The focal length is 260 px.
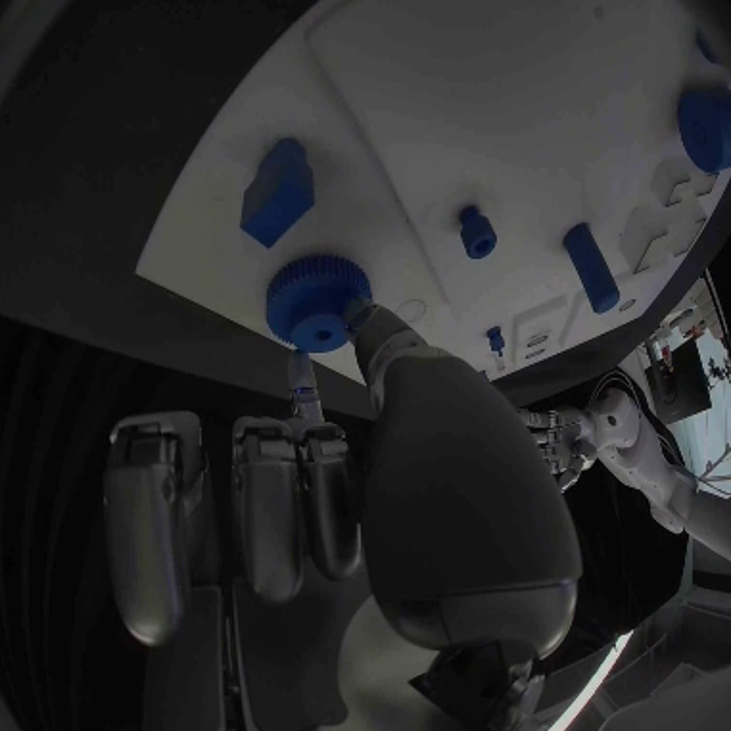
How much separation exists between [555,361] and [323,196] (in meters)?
0.425

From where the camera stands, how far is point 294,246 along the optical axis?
11.4 cm

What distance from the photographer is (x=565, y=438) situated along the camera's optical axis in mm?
349

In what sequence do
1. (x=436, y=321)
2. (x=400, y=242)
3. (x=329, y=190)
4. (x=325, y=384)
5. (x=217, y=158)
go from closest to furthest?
(x=217, y=158) < (x=329, y=190) < (x=400, y=242) < (x=436, y=321) < (x=325, y=384)

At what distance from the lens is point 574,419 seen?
13.84 inches

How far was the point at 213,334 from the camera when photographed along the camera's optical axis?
0.164 m

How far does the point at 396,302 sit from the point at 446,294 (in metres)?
0.035

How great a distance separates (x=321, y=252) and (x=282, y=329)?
4.0cm

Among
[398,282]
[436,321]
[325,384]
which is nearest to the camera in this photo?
[398,282]

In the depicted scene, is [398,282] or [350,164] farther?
[398,282]

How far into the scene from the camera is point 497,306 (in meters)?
0.189

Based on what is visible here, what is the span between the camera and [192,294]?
0.397ft

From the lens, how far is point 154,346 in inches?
6.07

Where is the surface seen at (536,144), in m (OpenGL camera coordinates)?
(0.062, 0.066, -0.070)

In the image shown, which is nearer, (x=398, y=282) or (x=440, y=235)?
(x=440, y=235)

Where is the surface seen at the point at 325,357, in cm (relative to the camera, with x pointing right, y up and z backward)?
(-3.4, 0.5, -21.4)

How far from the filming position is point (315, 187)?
0.092 m

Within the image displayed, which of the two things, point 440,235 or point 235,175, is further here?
point 440,235

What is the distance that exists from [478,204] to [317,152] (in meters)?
0.064

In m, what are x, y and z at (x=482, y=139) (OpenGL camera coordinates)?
(0.039, 0.062, -0.070)

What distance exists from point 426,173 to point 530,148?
0.135 feet

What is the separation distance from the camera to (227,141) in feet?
0.224
